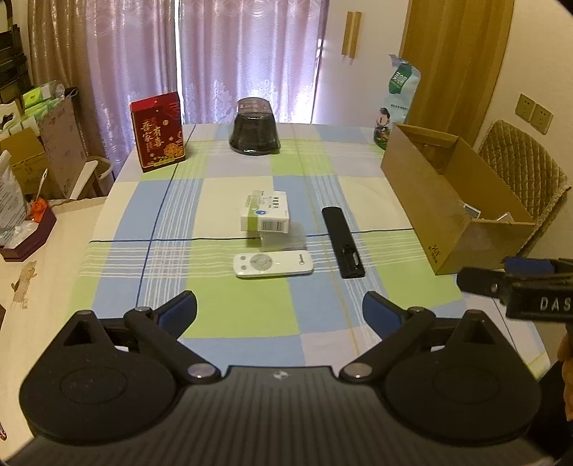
the white remote length estimate - 4.5 in
the cardboard box at column 432, row 170 camera depth - 15.8 in
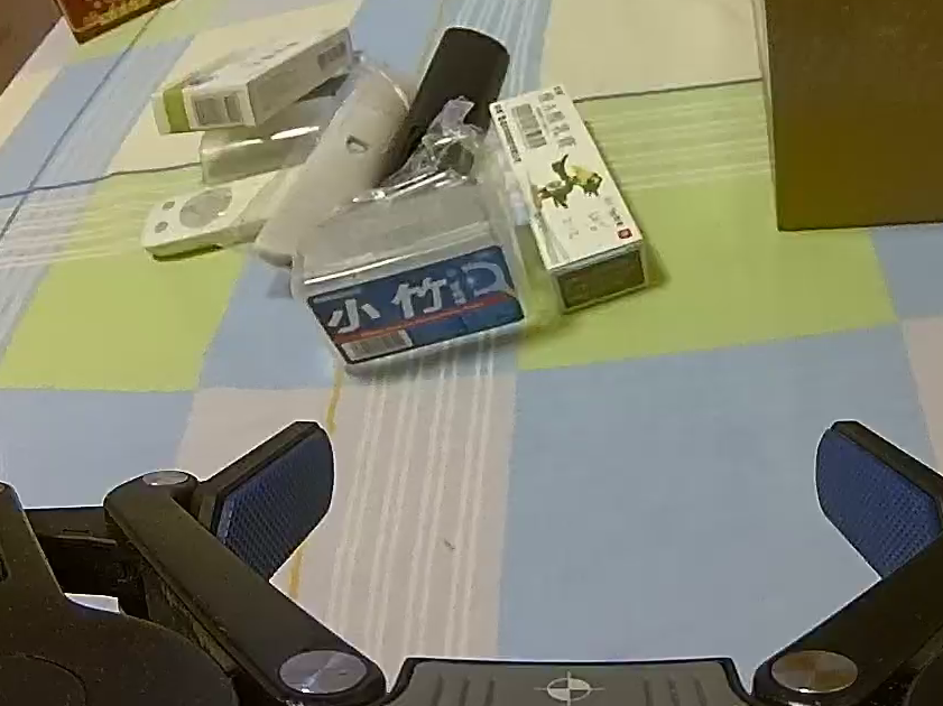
the blue label length estimate - 2.9 in
the blue label camera depth - 12.1 in
